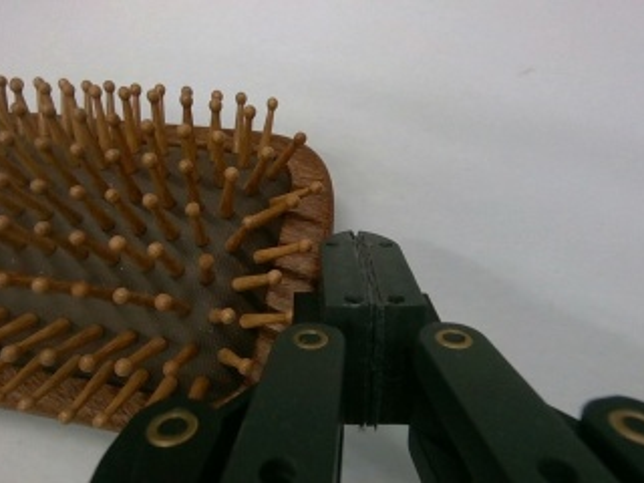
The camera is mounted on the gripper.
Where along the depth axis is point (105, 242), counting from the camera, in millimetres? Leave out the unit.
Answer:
99
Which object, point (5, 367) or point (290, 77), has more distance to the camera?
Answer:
point (290, 77)
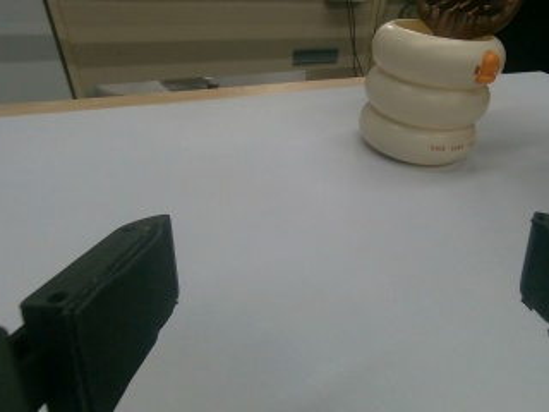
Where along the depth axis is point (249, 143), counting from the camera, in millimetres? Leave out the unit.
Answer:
329
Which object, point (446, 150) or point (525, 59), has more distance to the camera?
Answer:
point (525, 59)
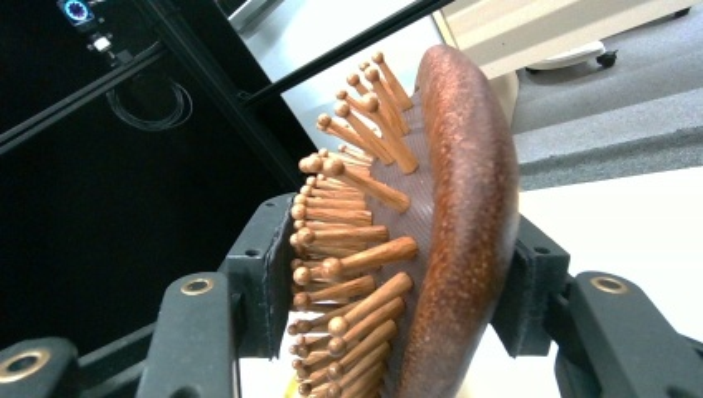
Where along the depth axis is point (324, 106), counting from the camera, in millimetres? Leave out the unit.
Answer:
1562
